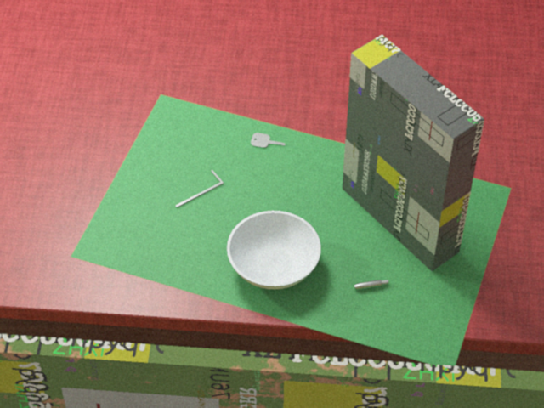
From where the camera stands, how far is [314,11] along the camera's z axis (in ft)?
7.39

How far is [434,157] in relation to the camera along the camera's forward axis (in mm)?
1757

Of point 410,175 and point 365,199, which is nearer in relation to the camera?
point 410,175

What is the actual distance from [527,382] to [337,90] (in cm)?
95.6

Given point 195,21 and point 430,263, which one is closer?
point 430,263

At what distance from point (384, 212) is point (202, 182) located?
0.920 ft

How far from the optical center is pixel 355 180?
6.453ft

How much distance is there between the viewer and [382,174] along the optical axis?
1.89m

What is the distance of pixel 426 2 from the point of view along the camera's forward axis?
226.8cm

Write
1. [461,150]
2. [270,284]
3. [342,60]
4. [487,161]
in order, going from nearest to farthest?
[461,150] → [270,284] → [487,161] → [342,60]

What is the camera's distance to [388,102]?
70.07 inches

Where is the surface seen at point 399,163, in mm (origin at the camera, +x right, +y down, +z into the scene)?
(173, -55, 1840)

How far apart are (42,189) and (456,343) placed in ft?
2.14

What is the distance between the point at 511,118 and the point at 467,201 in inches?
12.12

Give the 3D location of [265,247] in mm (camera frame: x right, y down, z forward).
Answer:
(-9, 63, 1942)

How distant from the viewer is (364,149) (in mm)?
1898

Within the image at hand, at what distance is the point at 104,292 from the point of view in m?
1.90
